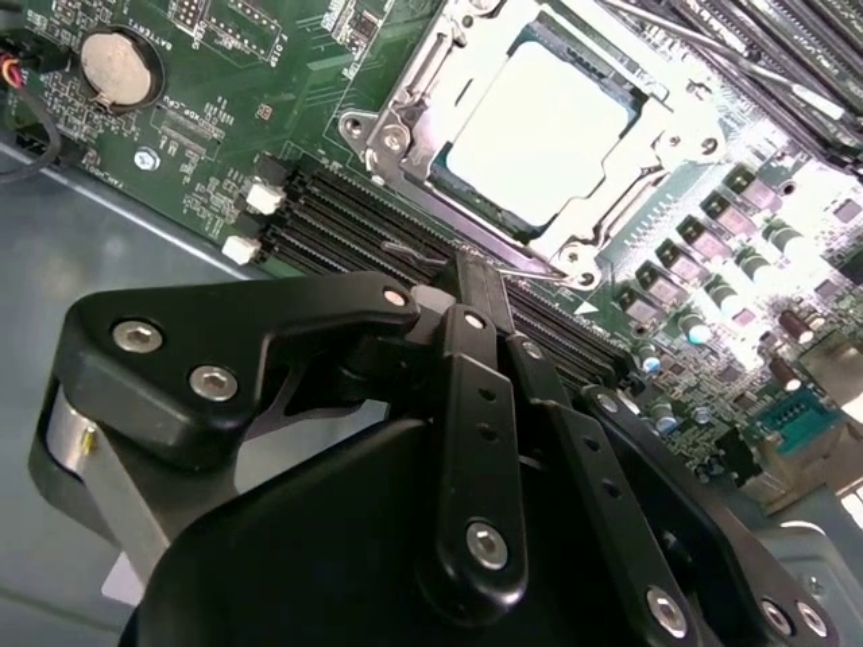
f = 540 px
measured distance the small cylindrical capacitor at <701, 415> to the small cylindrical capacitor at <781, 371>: 3.5 centimetres
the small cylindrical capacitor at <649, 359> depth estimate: 20.1 centimetres
